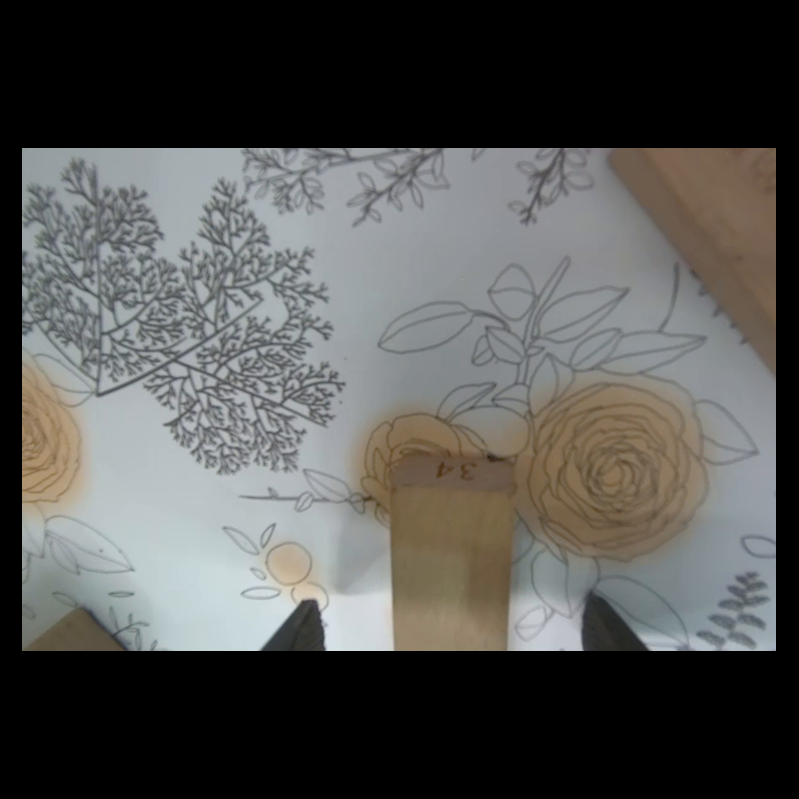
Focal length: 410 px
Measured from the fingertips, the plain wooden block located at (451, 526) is 2.9 cm away.
